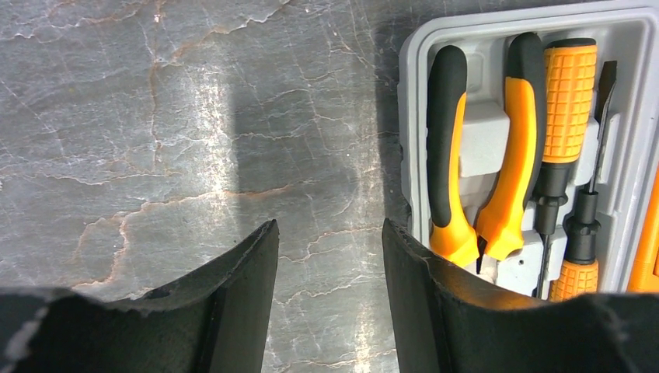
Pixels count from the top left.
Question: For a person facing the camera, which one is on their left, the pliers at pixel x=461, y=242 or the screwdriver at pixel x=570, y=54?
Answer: the screwdriver

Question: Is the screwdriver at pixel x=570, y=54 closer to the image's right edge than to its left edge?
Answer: yes

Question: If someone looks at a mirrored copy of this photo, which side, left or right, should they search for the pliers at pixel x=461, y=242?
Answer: left

